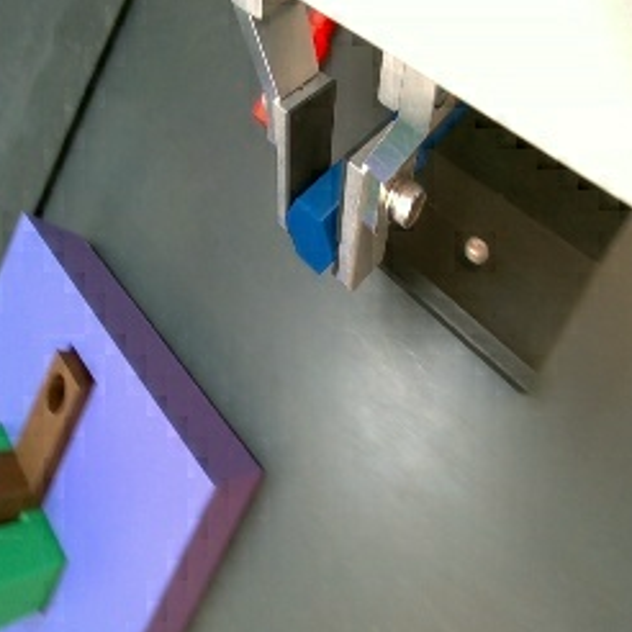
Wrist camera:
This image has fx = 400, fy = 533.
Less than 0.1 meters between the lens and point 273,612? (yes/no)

no

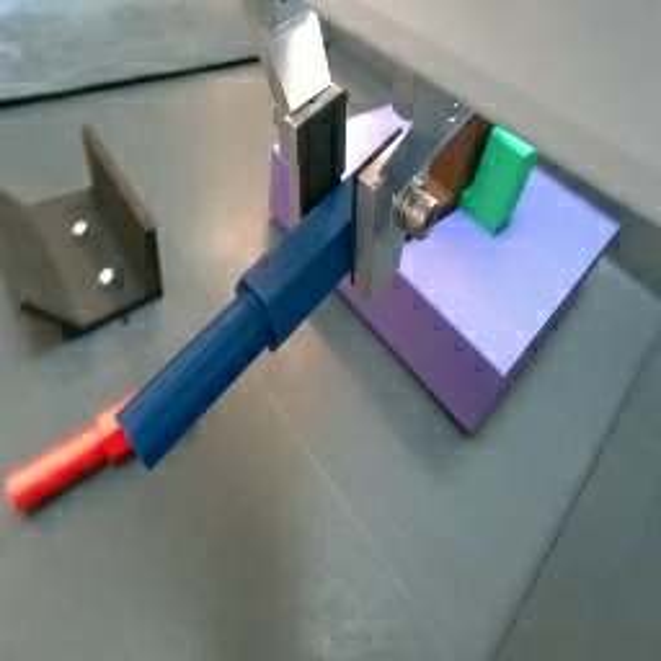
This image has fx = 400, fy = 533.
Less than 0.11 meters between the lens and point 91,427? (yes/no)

no

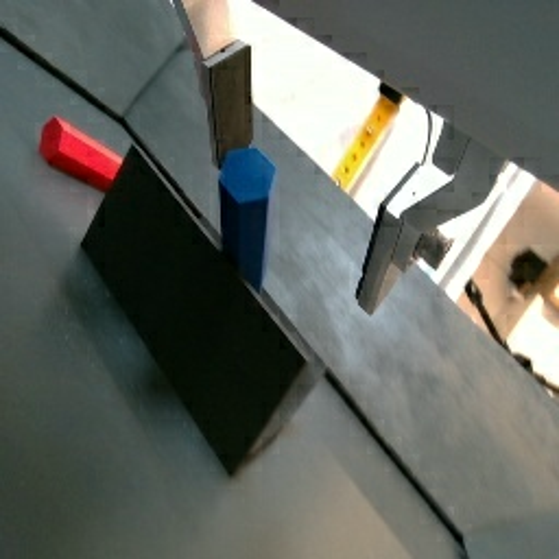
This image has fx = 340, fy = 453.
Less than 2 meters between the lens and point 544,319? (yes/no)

no

